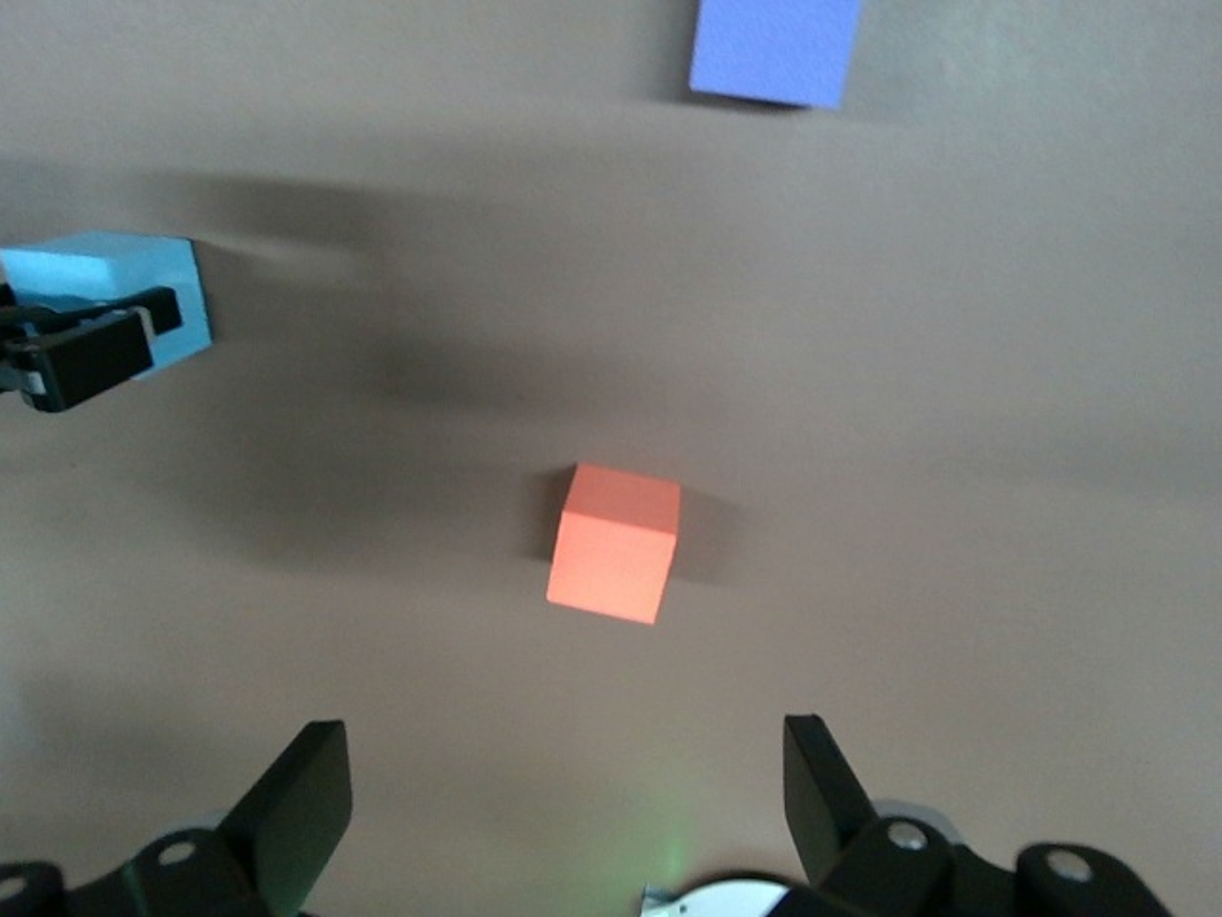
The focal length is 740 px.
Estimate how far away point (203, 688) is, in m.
0.565
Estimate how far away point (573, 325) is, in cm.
40.4
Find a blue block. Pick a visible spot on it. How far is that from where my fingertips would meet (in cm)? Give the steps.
Where the fingertips would meet: at (567, 730), depth ≈ 16.4 cm
Blue block: at (783, 52), depth ≈ 28.3 cm
Forward = object depth − fingertip depth = 28.3 − 16.4 = 11.9 cm
Right of the fingertips ≈ 7.6 cm
Down from the fingertips ≈ -21.7 cm
Total distance = √(forward² + right² + down²) = √(11.9² + 7.6² + (-21.7)²) = 25.9 cm
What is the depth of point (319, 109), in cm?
36.8
